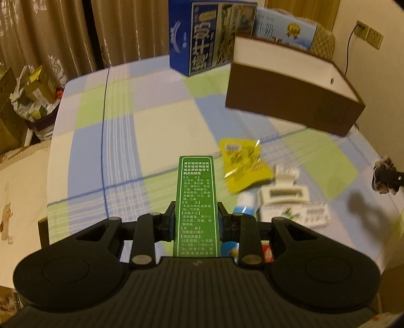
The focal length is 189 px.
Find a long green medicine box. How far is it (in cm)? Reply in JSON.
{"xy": [198, 192], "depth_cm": 13.4}
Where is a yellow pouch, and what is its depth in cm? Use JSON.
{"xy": [242, 164], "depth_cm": 31.0}
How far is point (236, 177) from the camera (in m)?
0.304
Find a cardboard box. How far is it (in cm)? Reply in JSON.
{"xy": [293, 103], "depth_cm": 36.4}
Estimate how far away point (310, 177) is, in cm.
31.7
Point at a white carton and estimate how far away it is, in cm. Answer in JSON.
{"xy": [303, 215], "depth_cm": 23.3}
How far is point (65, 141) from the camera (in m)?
0.343
